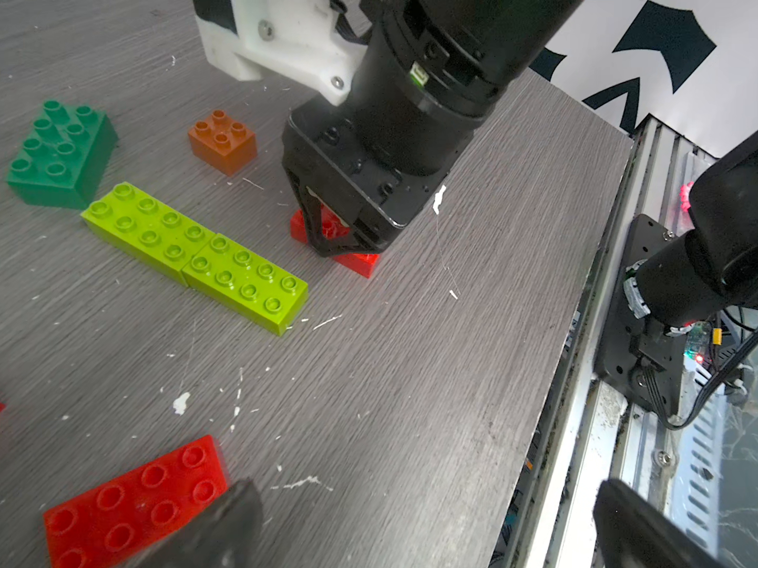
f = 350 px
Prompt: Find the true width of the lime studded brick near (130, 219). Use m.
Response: ~0.034 m

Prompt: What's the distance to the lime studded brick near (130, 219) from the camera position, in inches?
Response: ~8.1 in

